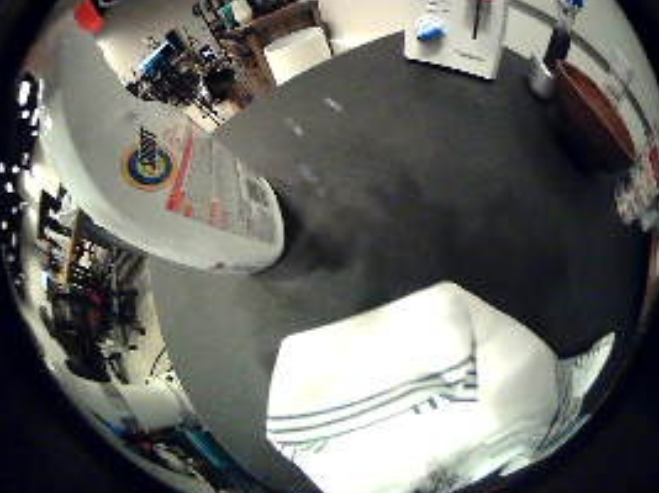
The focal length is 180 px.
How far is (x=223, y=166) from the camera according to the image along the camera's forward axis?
0.11 metres

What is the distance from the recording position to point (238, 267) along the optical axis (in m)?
0.13

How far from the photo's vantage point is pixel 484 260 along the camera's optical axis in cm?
12.8

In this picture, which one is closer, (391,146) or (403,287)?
(403,287)

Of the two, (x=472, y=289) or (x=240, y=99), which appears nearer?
(x=472, y=289)

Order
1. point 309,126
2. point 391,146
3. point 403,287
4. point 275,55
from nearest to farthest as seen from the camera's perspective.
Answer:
point 403,287, point 391,146, point 309,126, point 275,55

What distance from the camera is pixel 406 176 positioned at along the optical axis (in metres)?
0.16

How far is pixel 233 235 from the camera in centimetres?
10.9

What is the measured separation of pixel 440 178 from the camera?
149 mm

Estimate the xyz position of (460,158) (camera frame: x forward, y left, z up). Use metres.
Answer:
(0.147, -0.135, 0.081)

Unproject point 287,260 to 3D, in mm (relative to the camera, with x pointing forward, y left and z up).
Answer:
(172, 38, -13)

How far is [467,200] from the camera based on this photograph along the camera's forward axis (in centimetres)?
13.9

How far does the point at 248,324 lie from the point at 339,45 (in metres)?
1.17

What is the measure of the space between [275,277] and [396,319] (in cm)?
10.7

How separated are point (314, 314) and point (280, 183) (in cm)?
13.6

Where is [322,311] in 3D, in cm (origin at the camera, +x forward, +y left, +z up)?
(15.5, 0.6, -5.4)

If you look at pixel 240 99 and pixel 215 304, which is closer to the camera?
pixel 215 304

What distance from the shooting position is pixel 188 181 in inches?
3.06

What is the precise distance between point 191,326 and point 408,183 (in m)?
0.28

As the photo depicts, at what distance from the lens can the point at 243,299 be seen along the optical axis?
6.88 inches

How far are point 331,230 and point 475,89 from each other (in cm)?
28.8

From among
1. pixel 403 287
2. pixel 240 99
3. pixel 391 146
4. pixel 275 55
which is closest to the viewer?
pixel 403 287

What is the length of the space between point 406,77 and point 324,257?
281 mm
